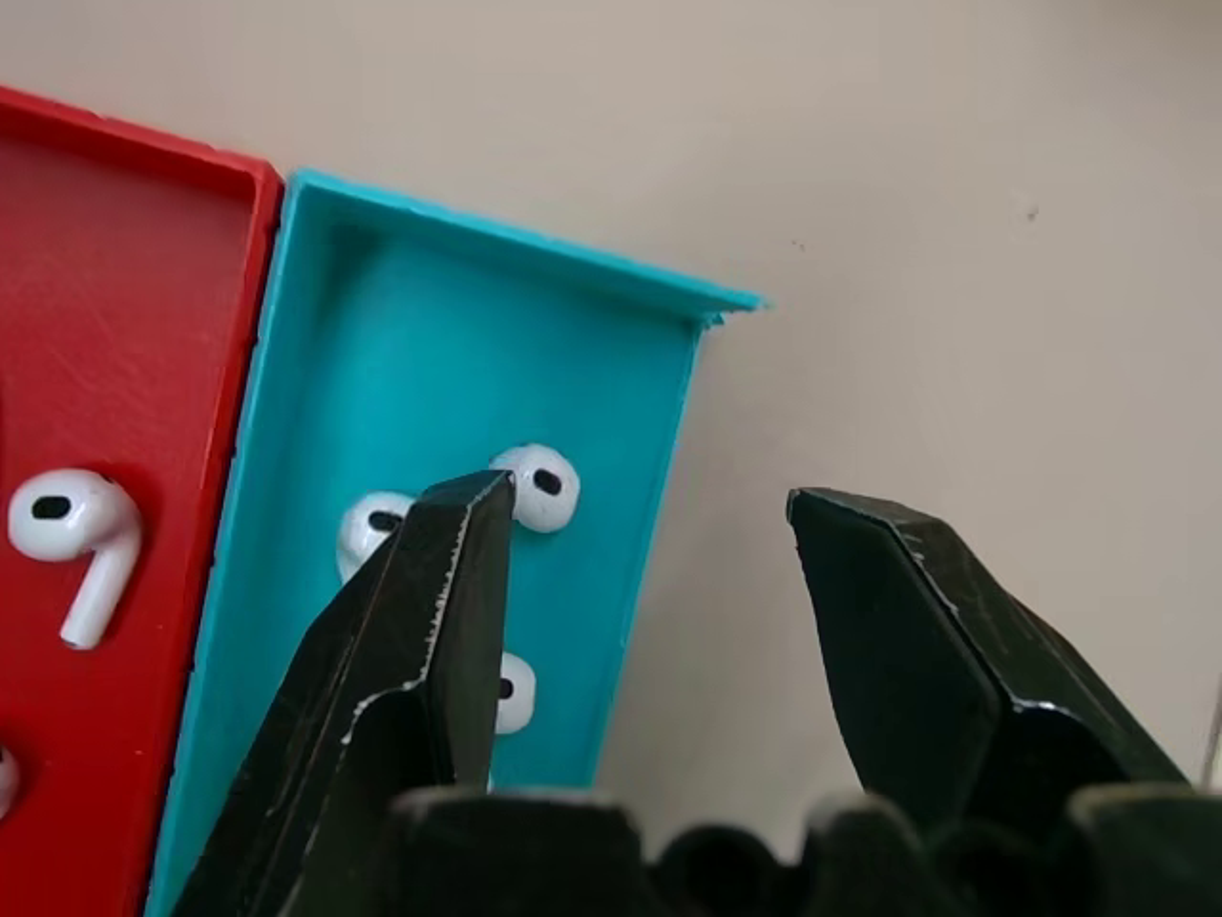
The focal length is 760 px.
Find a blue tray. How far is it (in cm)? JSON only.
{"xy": [434, 339], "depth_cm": 14.6}
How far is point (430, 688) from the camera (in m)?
0.06
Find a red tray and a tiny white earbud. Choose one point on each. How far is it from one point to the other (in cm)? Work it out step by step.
Red tray: at (138, 230), depth ≈ 13.3 cm
Tiny white earbud: at (545, 478), depth ≈ 14.5 cm
Gap across the image ≈ 8.4 cm
Depth gap = 14.5 - 13.3 = 1.2 cm
Straight-line distance = sqrt(gap across the image^2 + depth gap^2) = sqrt(8.4^2 + 1.2^2) = 8.5 cm
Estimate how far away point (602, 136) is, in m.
0.15
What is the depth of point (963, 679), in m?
0.07
